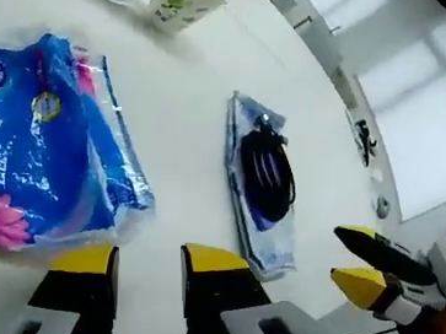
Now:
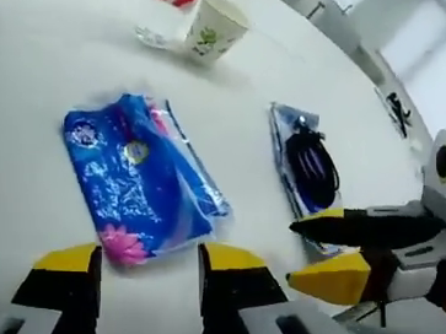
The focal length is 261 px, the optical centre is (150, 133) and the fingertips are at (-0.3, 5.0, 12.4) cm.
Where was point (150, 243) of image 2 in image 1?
[36, 225]
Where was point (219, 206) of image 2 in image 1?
[139, 196]
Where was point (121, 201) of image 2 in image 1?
[11, 165]
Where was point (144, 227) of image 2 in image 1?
[33, 203]
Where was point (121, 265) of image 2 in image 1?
out of view
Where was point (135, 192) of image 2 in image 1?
[32, 156]
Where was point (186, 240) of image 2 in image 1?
[80, 230]
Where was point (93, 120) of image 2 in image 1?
[6, 61]
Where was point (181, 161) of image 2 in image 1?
[101, 130]
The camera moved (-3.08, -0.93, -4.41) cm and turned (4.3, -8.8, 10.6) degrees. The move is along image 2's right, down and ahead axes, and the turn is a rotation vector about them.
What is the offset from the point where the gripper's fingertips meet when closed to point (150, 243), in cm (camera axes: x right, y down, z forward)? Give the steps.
In image 1: (36, 225)
Lens distortion: too large to triangulate
Depth ≈ 17.0 cm
Right of the camera ≈ 0.0 cm
Down from the camera ≈ 7.7 cm
From the fingertips = (right, down, depth) - fingertips = (0.0, 7.7, 17.0) - (-0.3, 5.0, 12.4) = (0.3, 2.7, 4.6) cm
Between the fingers? no
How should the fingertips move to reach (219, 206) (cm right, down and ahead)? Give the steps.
In image 1: (139, 196)
Lens distortion: too large to triangulate
Depth ≈ 21.1 cm
Right of the camera ≈ 5.9 cm
Down from the camera ≈ 6.3 cm
From the fingertips = (right, down, depth) - fingertips = (5.9, 6.3, 21.1) - (-0.3, 5.0, 12.4) = (6.2, 1.3, 8.7) cm
Between the fingers? no
